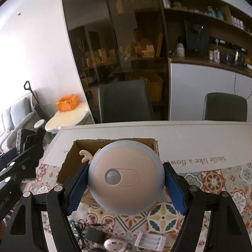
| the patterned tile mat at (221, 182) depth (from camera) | 277 millimeters |
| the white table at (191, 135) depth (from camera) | 477 millimeters |
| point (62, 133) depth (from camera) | 649 millimeters |
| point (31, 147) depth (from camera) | 106 millimeters |
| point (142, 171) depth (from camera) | 89 millimeters |
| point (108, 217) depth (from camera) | 272 millimeters |
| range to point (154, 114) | 1273 millimeters |
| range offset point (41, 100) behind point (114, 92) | 823 millimeters |
